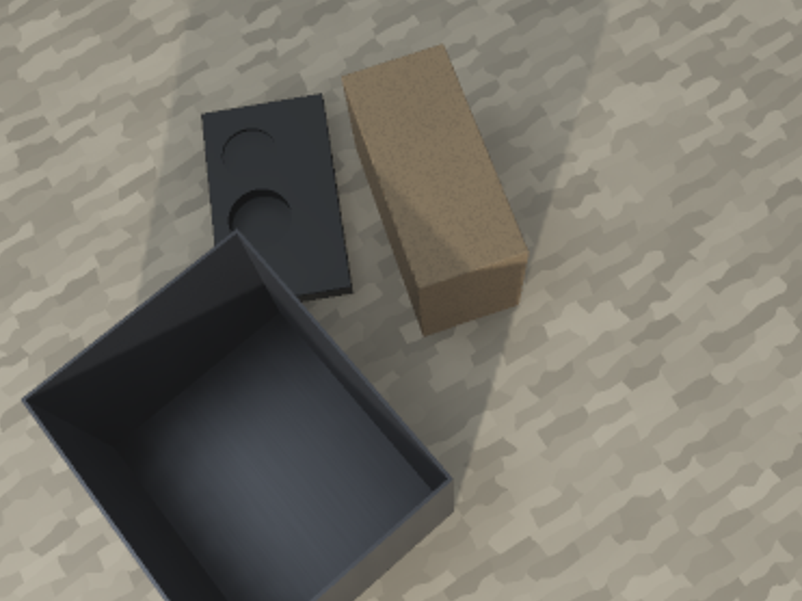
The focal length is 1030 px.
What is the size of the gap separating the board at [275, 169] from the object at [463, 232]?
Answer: 1.7 centimetres
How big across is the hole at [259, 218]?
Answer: 4.2 centimetres
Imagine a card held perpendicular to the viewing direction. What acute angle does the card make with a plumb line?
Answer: 72°
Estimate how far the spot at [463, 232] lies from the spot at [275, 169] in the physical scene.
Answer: 17.0 centimetres
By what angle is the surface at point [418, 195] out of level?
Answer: 0°
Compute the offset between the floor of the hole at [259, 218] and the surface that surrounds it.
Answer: 1.3 centimetres
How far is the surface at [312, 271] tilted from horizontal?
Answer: 0°
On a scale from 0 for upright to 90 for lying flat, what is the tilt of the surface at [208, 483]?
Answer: 90°
